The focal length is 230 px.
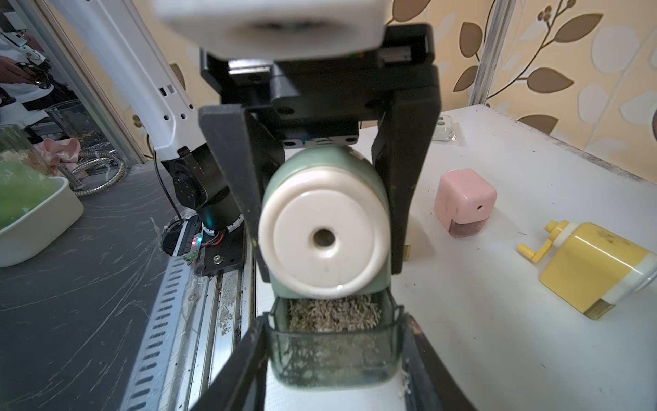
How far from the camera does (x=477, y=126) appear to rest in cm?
62.1

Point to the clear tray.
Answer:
[330, 352]

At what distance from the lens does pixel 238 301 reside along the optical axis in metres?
0.32

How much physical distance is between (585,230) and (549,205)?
17.6 centimetres

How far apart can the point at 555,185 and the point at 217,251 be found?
61.0 centimetres

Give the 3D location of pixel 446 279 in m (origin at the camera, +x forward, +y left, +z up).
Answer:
(0.312, -0.152, -0.098)

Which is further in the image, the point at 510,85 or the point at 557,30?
the point at 510,85

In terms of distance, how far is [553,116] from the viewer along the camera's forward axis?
550 millimetres

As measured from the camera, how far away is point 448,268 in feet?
1.06

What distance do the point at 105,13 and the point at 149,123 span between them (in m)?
0.10

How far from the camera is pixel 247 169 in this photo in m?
0.10

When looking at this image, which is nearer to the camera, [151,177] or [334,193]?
[334,193]

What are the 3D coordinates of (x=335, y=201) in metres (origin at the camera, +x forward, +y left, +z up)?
(0.086, -0.001, 0.000)

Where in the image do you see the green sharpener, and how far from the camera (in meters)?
[323, 231], 0.095 meters

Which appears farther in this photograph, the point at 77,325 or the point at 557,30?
the point at 557,30

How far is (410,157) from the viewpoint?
0.333 feet

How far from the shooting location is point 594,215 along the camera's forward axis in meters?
0.37

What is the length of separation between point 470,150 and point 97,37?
636 millimetres

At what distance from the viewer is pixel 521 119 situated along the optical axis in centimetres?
62.5
